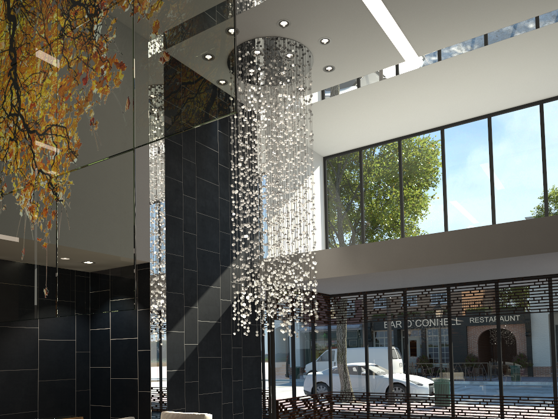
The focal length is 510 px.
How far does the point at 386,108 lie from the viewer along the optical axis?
9.96 m

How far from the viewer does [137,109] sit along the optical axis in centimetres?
190

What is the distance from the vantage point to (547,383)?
27.9ft

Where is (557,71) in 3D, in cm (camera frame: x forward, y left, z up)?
(893, -444, 213)

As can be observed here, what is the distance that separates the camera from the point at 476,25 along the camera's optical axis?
7773 millimetres

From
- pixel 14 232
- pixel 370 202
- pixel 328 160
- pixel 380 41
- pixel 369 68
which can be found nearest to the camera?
pixel 14 232

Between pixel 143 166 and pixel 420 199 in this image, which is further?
pixel 420 199

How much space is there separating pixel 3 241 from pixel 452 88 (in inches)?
334

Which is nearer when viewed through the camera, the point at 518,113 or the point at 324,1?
the point at 324,1

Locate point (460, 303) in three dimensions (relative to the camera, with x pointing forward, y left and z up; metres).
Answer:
(9.65, -3.48, -1.78)

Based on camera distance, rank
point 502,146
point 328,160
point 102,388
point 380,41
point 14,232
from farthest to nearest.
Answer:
1. point 328,160
2. point 502,146
3. point 380,41
4. point 102,388
5. point 14,232

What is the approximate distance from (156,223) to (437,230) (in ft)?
18.8

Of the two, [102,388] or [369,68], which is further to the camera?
[369,68]

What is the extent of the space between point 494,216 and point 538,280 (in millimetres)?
1425

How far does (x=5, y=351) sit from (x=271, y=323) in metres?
4.45

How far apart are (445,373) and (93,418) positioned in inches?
254

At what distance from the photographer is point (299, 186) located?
7.59 meters

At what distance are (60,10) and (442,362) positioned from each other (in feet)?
29.9

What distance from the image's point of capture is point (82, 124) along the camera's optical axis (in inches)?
81.4

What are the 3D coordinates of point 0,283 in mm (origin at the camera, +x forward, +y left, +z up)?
(2207, 1227, -319)

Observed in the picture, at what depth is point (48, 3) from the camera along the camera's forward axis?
92.1 inches

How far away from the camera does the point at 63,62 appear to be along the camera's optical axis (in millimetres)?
2206

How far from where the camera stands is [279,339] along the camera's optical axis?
9.30 meters
